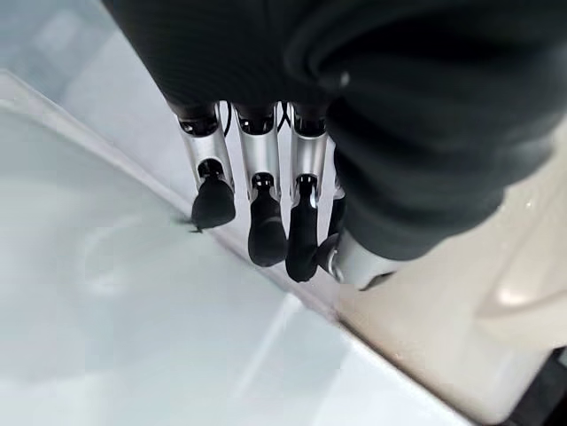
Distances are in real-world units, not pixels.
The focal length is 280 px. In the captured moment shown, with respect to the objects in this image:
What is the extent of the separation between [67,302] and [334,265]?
0.100 m

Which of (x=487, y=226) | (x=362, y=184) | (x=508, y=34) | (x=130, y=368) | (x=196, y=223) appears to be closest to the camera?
(x=508, y=34)

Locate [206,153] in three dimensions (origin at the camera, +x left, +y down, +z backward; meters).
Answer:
(0.037, -0.034, -0.124)

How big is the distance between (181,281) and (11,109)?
16.8 cm

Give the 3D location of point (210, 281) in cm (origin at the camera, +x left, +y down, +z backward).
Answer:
(3.3, 2.1, -11.5)

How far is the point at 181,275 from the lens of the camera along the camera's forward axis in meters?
0.115

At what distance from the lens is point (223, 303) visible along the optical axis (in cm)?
11.0

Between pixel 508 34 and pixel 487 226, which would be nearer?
pixel 508 34

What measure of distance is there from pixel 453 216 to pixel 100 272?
124 millimetres

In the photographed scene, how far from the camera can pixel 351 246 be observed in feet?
0.312

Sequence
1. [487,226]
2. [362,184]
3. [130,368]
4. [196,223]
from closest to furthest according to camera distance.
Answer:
[362,184], [130,368], [196,223], [487,226]

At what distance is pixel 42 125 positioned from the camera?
15.7cm

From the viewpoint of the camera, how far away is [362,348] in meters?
0.111

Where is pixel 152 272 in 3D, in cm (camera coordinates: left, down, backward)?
(5.6, 1.7, -11.4)

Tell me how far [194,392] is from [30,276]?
0.074 metres

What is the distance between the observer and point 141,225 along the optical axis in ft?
0.414

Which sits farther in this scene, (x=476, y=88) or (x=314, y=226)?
(x=314, y=226)

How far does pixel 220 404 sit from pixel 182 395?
0.012 meters

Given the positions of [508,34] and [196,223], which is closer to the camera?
[508,34]

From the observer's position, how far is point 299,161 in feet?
0.459

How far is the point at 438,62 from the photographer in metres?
0.044

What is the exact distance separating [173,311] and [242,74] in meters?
0.086

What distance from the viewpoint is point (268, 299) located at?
0.112 m
